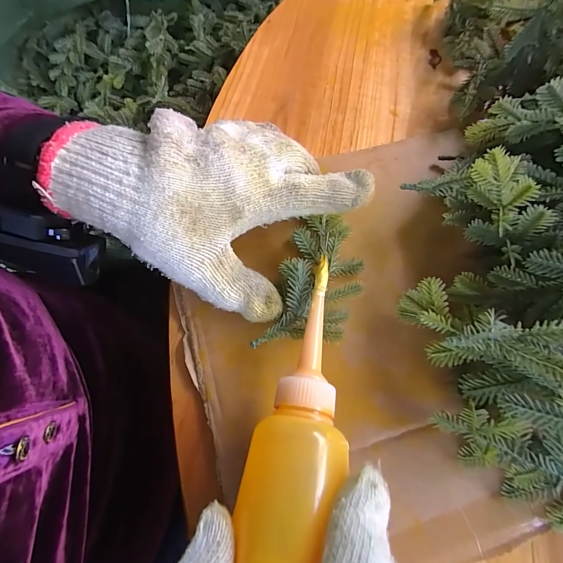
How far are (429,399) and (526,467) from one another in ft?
0.18

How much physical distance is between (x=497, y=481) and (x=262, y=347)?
0.15 m

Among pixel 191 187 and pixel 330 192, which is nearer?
pixel 191 187

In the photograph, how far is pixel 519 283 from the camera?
183mm

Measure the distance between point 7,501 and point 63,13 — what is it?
2.200 feet

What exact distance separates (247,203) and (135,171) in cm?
5.9

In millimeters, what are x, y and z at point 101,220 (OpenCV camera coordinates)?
(-96, -33, 174)

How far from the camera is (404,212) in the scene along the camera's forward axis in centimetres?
25.0

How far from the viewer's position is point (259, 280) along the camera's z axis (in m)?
0.20

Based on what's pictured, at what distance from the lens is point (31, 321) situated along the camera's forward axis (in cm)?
20.9

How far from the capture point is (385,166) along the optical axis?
0.27 metres

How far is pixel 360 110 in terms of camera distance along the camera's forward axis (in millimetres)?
300

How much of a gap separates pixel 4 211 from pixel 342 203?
0.19m

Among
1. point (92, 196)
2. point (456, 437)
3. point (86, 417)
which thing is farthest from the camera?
point (86, 417)

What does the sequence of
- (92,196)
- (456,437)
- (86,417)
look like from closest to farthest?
(92,196) < (456,437) < (86,417)

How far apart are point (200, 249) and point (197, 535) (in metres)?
0.13

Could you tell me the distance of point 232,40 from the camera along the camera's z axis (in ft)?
1.54

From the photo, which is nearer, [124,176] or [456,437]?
[124,176]

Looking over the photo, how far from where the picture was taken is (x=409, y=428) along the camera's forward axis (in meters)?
0.19

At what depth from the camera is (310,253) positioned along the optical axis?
0.22 meters

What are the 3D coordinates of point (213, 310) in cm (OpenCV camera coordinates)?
(-4.5, 1.9, 21.4)

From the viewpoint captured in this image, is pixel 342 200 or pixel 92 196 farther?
pixel 342 200

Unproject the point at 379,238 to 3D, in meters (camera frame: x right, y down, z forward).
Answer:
(0.072, -0.032, 0.240)
